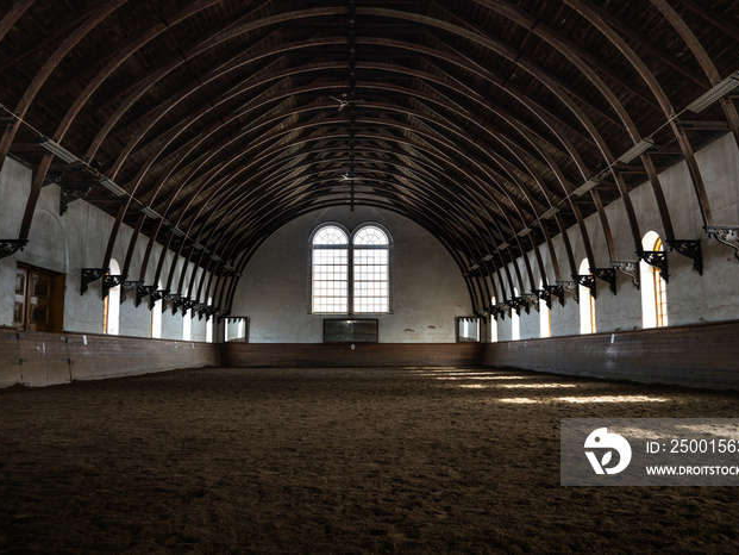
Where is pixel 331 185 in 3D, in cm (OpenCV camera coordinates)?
(-208, -505, 3139)

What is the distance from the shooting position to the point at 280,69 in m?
17.2

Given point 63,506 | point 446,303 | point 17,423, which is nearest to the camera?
point 63,506

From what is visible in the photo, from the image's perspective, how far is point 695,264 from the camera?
13280 millimetres

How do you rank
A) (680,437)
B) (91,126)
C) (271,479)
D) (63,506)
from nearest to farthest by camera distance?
(63,506) → (271,479) → (680,437) → (91,126)

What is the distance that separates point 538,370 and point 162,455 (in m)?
18.0

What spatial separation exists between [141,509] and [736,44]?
12.5 meters

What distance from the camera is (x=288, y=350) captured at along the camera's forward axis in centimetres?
2923

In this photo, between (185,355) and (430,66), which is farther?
(185,355)

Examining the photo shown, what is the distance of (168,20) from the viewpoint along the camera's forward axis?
11.7 m

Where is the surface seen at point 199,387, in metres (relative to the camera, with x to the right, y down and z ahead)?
(-3.72, 2.41, 12.55)

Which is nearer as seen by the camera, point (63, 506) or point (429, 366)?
point (63, 506)

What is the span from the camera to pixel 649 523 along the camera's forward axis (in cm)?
283

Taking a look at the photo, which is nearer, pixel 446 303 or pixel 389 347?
pixel 389 347

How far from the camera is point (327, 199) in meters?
34.9

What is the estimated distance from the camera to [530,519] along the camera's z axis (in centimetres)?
289

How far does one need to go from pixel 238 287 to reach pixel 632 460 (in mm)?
32680

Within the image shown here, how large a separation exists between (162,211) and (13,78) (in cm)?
773

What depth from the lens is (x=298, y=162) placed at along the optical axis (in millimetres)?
25955

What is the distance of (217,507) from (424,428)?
3346 mm

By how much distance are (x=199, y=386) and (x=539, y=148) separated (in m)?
11.4

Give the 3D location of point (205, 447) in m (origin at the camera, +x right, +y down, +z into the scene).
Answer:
(-1.41, 1.46, 4.94)

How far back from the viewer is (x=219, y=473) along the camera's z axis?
12.9ft
